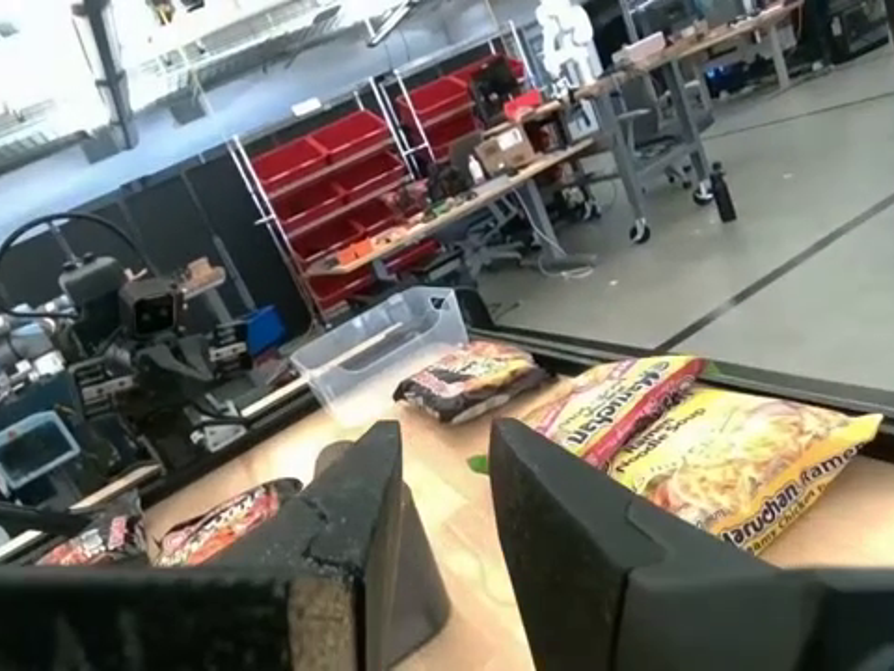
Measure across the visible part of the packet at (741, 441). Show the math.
Physical span ≈ 9.5 cm
Opposite edges: (692, 396), (809, 505)
Apparent span = √((809 - 692)² + (505 - 396)²) = 160 px
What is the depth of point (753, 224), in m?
3.135
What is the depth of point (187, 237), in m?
4.292
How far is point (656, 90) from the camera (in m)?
4.030
